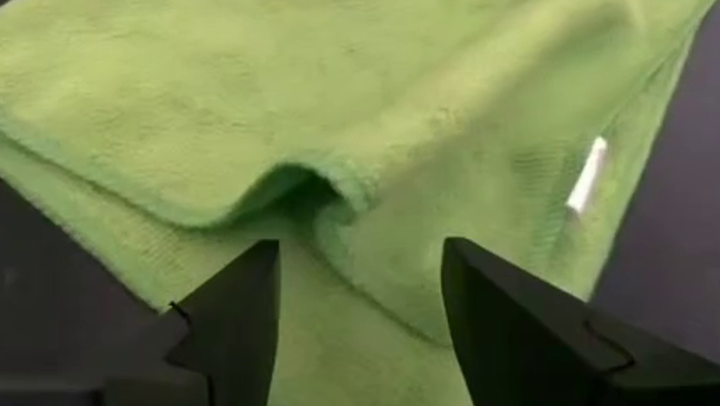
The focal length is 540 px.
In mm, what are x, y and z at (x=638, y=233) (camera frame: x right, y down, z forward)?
(80, 8, 165)

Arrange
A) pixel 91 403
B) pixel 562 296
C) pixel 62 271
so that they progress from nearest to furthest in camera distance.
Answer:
pixel 91 403 → pixel 562 296 → pixel 62 271

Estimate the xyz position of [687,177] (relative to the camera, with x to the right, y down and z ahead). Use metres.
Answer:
(0.103, -0.008, 0.181)

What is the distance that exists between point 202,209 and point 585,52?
13.4cm

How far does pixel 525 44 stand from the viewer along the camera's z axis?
0.557 ft

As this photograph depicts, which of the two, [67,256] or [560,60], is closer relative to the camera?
[67,256]

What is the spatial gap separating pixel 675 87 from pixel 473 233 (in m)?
0.115

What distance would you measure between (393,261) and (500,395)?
5.1cm

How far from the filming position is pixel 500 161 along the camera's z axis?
0.509 ft

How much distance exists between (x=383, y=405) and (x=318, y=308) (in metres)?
0.025

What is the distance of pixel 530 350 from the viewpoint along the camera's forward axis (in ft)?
0.248

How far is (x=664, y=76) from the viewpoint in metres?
0.202

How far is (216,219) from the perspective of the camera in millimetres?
125

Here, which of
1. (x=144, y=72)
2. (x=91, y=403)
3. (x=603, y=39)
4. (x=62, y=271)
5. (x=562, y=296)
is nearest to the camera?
(x=91, y=403)

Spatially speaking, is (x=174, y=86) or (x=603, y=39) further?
(x=603, y=39)

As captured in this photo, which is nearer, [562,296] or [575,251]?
[562,296]

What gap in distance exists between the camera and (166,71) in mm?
149

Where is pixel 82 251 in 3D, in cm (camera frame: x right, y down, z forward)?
(-6.5, 1.1, 12.2)

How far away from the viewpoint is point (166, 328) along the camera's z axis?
68mm

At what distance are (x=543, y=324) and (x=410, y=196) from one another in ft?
0.225

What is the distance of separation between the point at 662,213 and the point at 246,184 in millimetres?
123

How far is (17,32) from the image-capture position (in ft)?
0.473

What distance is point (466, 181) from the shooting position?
0.486 feet
